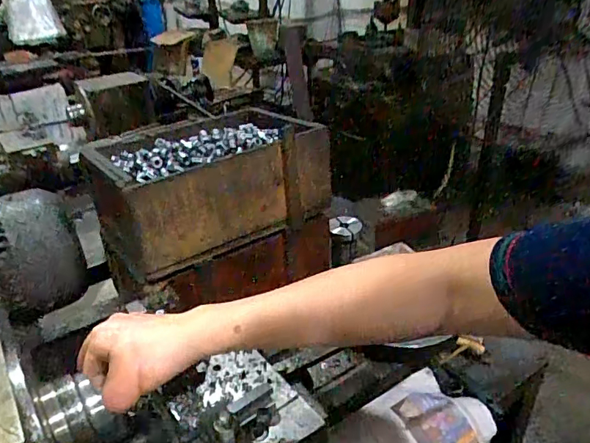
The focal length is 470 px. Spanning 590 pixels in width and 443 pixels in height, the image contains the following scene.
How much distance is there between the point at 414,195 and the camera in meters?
0.958

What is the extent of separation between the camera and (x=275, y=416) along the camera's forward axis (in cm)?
45.1

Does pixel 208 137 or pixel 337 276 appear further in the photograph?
pixel 208 137

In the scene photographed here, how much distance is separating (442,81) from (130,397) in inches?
26.83

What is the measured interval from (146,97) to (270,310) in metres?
1.189

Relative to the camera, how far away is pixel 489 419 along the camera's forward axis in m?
0.672

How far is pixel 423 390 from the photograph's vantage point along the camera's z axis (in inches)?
27.27

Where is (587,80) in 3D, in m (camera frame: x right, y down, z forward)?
(0.440, -0.213, 0.749)

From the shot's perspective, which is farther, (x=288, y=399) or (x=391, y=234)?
(x=391, y=234)

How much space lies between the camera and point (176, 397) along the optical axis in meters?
0.468

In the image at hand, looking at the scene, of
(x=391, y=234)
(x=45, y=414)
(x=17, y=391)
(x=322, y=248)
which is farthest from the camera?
(x=391, y=234)

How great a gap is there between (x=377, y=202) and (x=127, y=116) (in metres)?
0.900

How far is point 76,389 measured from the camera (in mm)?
419

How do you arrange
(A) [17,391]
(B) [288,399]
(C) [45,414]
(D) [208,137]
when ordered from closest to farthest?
(A) [17,391] → (C) [45,414] → (B) [288,399] → (D) [208,137]

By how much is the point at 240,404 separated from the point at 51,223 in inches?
16.60

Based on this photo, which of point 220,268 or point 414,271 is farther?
point 220,268

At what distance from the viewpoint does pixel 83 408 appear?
41.4 cm

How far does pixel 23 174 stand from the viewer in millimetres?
1203

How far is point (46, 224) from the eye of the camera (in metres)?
0.669

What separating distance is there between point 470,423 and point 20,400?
0.557 m

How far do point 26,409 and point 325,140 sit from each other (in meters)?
0.593

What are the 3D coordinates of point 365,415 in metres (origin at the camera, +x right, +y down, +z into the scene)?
(0.093, 0.258, 0.638)

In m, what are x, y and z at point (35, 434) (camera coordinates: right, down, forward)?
(-0.199, 0.163, 0.349)
